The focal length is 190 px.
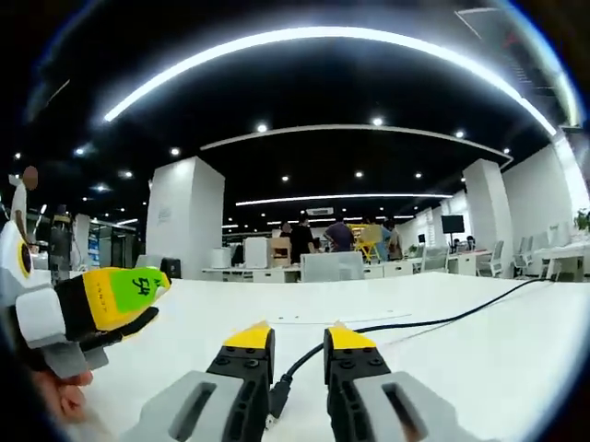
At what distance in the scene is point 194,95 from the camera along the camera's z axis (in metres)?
1.815

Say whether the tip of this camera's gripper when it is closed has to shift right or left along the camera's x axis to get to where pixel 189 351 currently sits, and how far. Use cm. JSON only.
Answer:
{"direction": "left", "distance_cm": 16.6}

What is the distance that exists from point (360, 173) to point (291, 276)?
119.65 inches

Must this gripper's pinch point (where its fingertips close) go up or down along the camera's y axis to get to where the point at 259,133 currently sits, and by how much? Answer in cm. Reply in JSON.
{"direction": "up", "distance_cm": 151.9}

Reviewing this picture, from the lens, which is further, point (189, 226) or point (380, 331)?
point (189, 226)

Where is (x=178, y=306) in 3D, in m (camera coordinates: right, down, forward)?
(-0.331, 0.198, 0.443)

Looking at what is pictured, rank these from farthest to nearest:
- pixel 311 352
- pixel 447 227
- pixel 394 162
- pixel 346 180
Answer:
pixel 346 180 → pixel 394 162 → pixel 447 227 → pixel 311 352

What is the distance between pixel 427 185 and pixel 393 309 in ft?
17.990

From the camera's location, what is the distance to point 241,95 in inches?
80.25

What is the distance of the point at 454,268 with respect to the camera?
6.558 ft

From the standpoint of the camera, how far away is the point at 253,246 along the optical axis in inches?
95.68

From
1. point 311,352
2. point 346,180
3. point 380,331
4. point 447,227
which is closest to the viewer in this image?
point 311,352

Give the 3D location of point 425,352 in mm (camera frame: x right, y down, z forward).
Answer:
(165, 152, 178)

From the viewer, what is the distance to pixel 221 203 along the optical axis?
3.443 m

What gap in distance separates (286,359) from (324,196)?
5.124 metres

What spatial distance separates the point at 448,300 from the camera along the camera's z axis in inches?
14.38

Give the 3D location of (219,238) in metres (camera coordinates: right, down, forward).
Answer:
(-1.420, 0.074, 3.367)

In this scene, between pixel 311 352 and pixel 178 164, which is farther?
pixel 178 164

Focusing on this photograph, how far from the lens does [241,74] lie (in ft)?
5.493

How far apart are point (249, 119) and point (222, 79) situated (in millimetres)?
873

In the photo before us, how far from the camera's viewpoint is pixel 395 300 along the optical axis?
471 mm

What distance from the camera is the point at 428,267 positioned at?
209.4 cm

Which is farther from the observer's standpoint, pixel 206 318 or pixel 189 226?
pixel 189 226

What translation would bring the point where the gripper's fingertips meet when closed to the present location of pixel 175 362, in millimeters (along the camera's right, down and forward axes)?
(-166, 107, 44)

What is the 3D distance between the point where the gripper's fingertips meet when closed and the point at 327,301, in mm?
444

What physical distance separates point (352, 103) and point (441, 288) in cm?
273.5

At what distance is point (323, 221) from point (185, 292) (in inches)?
199.29
